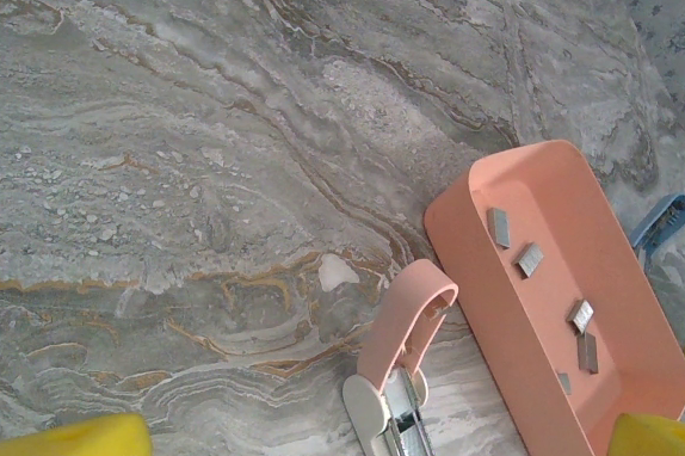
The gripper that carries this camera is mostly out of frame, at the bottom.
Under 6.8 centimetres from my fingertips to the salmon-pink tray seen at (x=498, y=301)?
no
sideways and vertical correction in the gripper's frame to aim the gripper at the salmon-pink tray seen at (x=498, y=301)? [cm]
6.0 centimetres right; 4.6 centimetres down.
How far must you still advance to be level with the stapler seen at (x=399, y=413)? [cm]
Approx. 8.1 centimetres.
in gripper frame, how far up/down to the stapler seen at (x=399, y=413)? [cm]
6.9 centimetres down.
